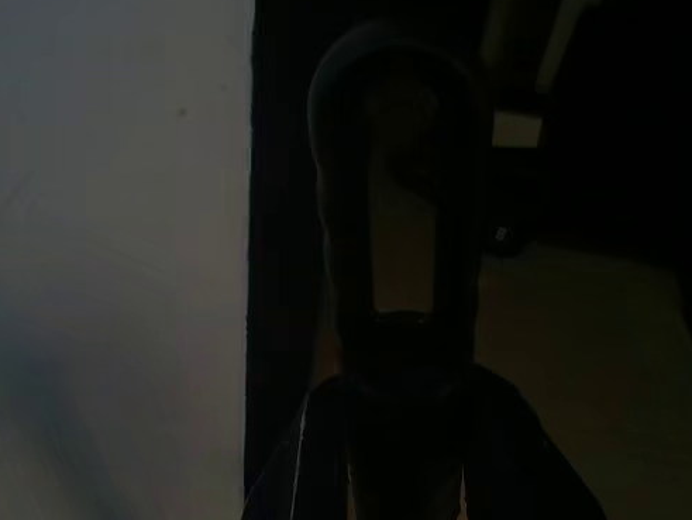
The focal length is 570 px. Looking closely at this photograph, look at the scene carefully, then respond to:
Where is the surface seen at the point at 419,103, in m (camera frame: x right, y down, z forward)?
(0.009, -0.019, 0.072)

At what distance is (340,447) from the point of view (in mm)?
83

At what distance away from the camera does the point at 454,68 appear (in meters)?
0.068

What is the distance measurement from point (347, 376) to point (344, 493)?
0.060 ft

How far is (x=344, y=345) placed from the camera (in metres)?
0.089

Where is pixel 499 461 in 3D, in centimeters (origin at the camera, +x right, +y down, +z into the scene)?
(2.1, 2.8, 7.9)

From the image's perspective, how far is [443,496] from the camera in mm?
99

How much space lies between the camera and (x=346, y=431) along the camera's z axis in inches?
3.41

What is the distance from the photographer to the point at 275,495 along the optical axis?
0.075 m

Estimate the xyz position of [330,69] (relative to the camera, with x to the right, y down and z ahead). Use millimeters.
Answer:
(-2, -23, 70)

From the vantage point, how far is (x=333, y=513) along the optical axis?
0.073 meters

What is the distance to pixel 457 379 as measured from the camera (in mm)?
87

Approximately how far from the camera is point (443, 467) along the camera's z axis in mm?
93
